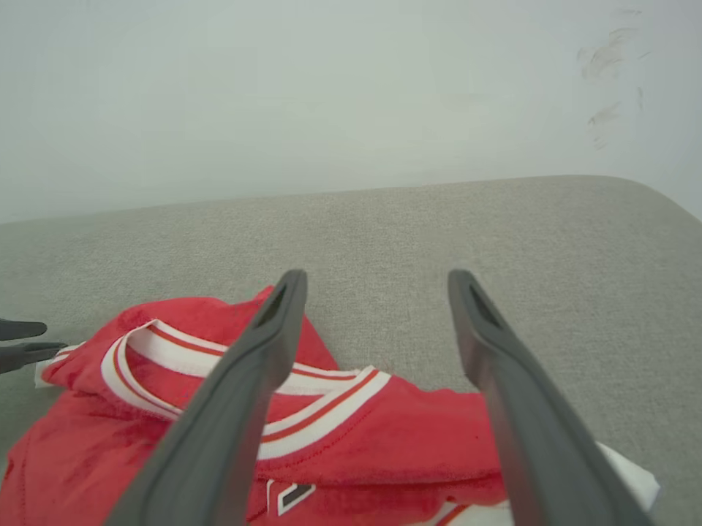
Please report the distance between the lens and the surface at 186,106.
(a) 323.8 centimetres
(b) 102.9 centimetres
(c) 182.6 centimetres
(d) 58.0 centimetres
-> (d)
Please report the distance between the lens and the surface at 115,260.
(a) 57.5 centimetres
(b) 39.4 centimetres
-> (b)
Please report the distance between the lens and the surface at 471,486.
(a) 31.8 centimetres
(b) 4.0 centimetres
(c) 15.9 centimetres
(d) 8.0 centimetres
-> (c)
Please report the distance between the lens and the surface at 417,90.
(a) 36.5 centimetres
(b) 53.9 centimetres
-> (b)
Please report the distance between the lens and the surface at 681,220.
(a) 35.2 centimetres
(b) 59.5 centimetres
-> (a)
